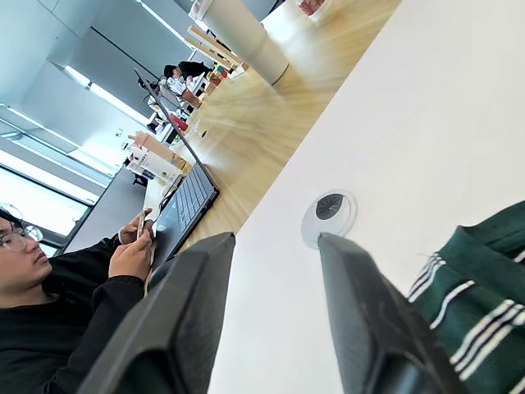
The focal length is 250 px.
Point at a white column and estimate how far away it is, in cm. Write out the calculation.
Position in the image: (239, 32)
Opposite edges: (230, 49), (256, 18)
Apparent size = √((256 - 230)² + (49 - 18)²) = 40 px
True size ≈ 7.6 cm
Distance = focal length · true size / apparent size = 250 · 7.6 / 40 = 47.5 cm
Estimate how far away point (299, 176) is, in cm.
28.7
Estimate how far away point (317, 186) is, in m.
0.25
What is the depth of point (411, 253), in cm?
15.4
